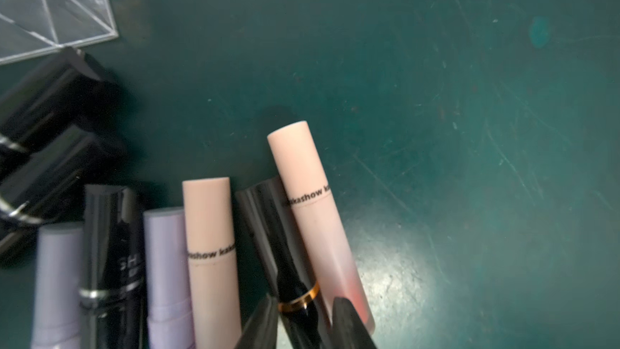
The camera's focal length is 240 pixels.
A curtain is raised over the photo from its bottom edge. Which of the pale pink tube at (292, 143) or the black lipstick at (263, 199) gets covered first?
[a] the pale pink tube [b] the black lipstick
Answer: [b]
Which way would a fan aimed from the black tube at (66, 88) at the pale pink tube at (292, 143) push the air, right or left as seen by the camera?
[a] right [b] left
Answer: [a]
Turn this picture upside down. Is the black lipstick then on the right or left of the black tube at (66, 88)?
[a] right [b] left
Answer: [b]
If a level laser beam moves downward across the image from its top, which of the pale pink tube at (292, 143) or the black tube at (66, 88) does it cross first?
[a] the black tube [b] the pale pink tube
Answer: [a]
